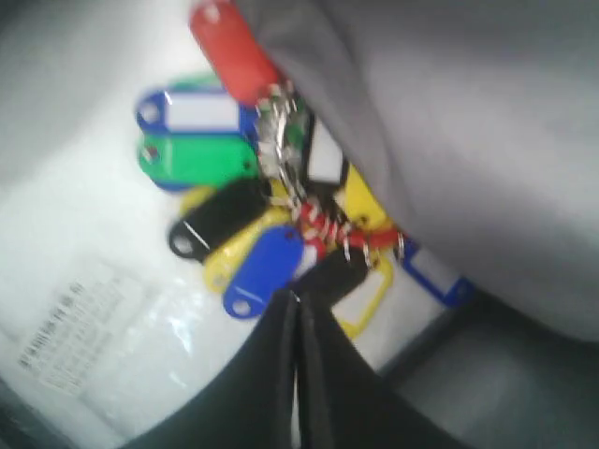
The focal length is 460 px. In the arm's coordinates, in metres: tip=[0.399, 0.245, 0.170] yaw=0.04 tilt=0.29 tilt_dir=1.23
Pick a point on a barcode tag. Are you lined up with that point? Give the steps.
Barcode tag: at (94, 306)
Spot straight below the gripper: (273, 260)
Gap right in the image: about -0.074 m
Gap up in the image: about -0.018 m
Image right, in the arm's axes = (cos(yaw), sin(yaw)) = (cos(0.04), sin(0.04)) = (0.999, 0.040)
Image up, in the arm's axes = (-sin(yaw), cos(yaw)) = (-0.040, 0.999)
Move = gap right * image right + gap up * image up = -0.074 * (0.999, 0.040) + (-0.018) * (-0.040, 0.999) = (-0.073, -0.021) m
New position = tip + move = (0.399, 0.245) + (-0.073, -0.021) = (0.326, 0.224) m
Length of the move = sqrt((-0.073)^2 + (-0.021)^2) = 0.076 m
Lined up (within 0.02 m)? 0.076 >= 0.02, so no
